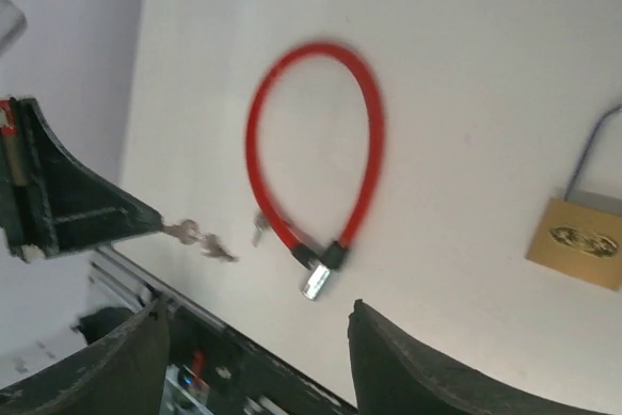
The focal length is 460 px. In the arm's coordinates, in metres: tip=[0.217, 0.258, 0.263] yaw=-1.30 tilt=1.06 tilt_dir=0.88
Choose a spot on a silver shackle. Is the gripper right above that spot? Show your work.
Silver shackle: pixel (595, 131)
Spot straight below the gripper: (517, 257)
Offset right in the picture ≈ 0.042 m
Offset up in the picture ≈ 0.086 m
Picture right, in the arm's axes = (cos(yaw), sin(yaw)) = (cos(-1.30), sin(-1.30)) = (0.267, -0.964)
Picture up, in the arm's axes = (-sin(yaw), cos(yaw)) = (0.964, 0.267)
Move = offset right × picture right + offset up × picture up = 0.042 × (0.267, -0.964) + 0.086 × (0.964, 0.267) = (0.094, -0.018) m
Goal = tip + move = (0.217, 0.258) + (0.094, -0.018) = (0.311, 0.240) m
Length of the move = √(0.094² + (-0.018)²) = 0.096 m
Lined up (within 0.02 m)? 0.096 ≥ 0.02, so no
